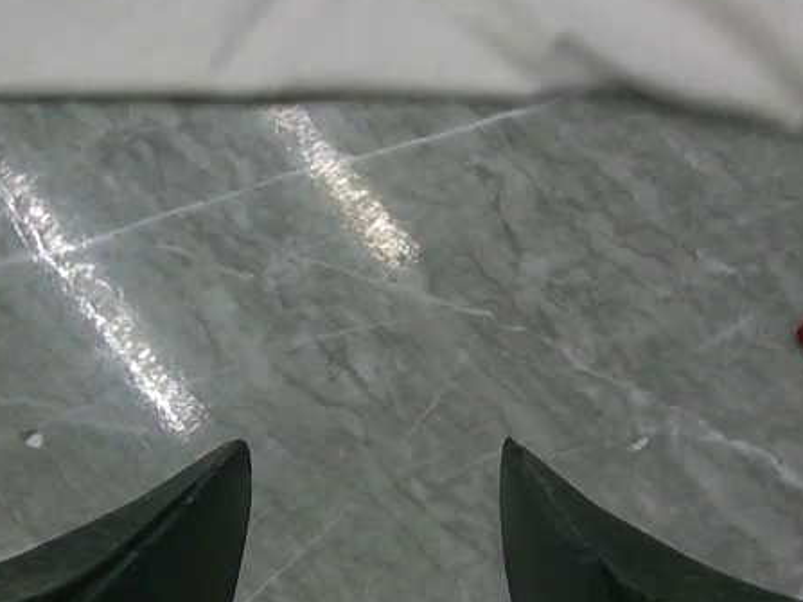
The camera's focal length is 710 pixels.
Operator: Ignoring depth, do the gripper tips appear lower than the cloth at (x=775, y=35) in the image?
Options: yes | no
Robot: yes
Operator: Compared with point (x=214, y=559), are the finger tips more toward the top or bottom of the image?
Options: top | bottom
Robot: top
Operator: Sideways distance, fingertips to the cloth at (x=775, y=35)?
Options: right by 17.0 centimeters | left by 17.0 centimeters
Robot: right by 17.0 centimeters
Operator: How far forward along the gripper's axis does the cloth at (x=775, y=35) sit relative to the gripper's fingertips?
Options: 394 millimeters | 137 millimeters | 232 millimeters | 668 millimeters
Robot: 232 millimeters
